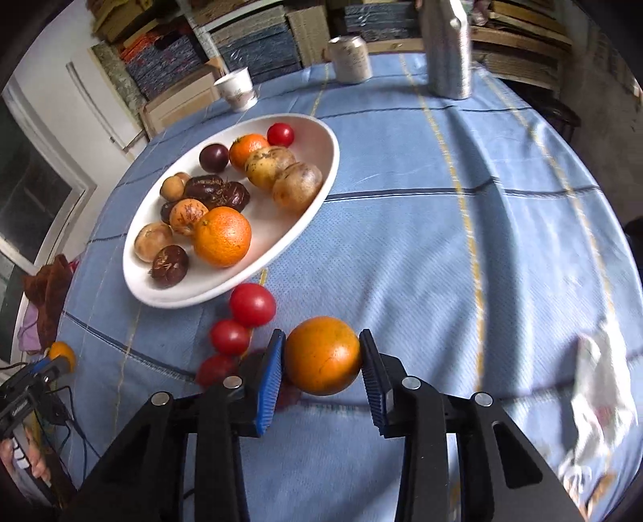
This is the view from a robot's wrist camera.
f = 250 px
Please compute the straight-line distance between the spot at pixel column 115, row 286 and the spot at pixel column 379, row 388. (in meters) 0.352 meters
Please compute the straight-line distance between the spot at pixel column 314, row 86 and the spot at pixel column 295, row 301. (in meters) 0.422 meters
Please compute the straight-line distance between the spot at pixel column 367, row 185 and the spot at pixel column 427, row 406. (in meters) 0.185 meters
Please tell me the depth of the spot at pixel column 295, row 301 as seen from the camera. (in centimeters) 17.1 centimeters
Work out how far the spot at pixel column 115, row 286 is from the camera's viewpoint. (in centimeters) 25.1 centimeters
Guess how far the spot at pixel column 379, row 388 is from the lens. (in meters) 0.074 meters
